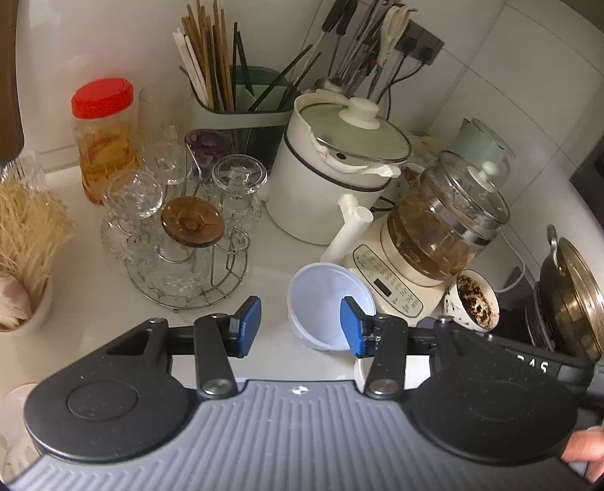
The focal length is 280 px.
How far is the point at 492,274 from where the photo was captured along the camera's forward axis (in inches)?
23.04

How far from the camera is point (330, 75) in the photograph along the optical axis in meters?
0.445

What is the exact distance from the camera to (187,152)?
0.291 metres

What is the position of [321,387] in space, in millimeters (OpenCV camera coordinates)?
(5, 36, 60)

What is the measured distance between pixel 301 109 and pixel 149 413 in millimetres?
370

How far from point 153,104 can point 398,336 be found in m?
0.418

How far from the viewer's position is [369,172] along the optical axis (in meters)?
0.327

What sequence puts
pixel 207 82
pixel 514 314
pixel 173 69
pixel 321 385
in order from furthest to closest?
pixel 514 314
pixel 173 69
pixel 207 82
pixel 321 385

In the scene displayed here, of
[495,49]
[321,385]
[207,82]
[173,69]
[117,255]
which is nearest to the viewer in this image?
[321,385]

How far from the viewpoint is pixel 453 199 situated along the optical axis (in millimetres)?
324

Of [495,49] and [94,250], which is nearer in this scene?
[94,250]

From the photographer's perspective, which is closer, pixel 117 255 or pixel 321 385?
pixel 321 385

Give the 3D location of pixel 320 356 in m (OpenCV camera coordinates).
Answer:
(0.023, 0.150, 0.332)

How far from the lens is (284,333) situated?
1.106ft

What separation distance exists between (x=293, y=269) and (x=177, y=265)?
0.186 meters

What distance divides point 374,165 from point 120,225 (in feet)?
0.951

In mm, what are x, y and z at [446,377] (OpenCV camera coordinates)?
(36, 35, 58)

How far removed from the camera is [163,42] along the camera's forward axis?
297 millimetres

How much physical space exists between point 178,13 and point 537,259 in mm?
1075

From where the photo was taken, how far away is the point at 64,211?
231 millimetres

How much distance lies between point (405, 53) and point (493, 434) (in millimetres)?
720

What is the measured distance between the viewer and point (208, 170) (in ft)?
0.950
